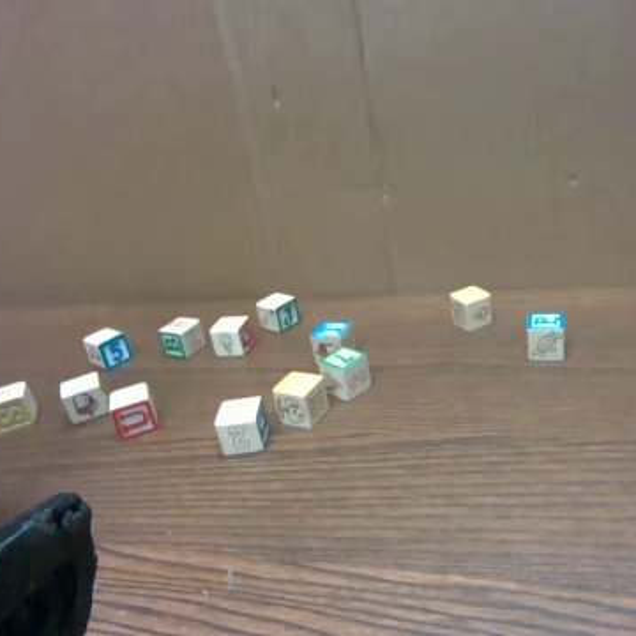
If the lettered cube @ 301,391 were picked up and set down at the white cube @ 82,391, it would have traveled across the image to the left.
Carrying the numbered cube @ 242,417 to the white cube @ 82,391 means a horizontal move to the left in the frame.
